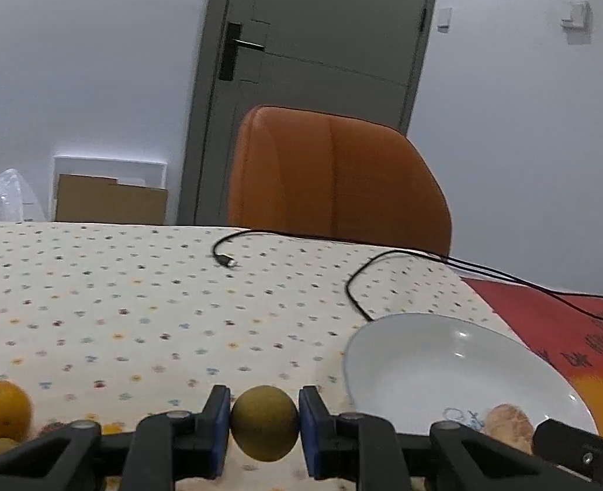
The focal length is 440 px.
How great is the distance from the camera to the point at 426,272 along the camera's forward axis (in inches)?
22.15

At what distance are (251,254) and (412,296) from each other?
190 millimetres

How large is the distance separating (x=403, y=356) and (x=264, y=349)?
111 mm

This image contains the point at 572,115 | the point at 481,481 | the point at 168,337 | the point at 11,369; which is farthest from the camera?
the point at 572,115

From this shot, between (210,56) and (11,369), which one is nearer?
(11,369)

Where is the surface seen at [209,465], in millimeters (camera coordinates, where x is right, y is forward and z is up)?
(-21, 91, -51)

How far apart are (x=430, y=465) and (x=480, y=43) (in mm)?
1582

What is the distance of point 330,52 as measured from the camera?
162.3cm

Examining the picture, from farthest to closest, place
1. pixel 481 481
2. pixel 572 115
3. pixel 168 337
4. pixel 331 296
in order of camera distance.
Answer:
pixel 572 115
pixel 331 296
pixel 168 337
pixel 481 481

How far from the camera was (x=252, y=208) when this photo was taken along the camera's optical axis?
59.2cm

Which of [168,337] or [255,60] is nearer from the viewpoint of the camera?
[168,337]

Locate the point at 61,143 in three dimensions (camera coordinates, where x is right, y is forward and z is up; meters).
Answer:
(-0.933, 1.499, 0.428)

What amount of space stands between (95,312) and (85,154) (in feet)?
4.78

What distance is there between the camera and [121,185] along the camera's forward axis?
1.57 metres

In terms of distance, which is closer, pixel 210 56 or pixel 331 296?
pixel 331 296

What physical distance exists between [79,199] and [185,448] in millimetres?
1687

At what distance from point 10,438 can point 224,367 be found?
16.1 centimetres

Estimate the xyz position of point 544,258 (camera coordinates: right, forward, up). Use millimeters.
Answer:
(648, 1032, -20)

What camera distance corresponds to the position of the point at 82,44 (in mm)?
1379

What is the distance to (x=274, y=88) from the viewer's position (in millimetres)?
1631

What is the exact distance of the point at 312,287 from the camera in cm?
45.3

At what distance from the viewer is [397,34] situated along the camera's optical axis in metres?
1.65

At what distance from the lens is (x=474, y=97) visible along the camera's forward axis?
53.77 inches
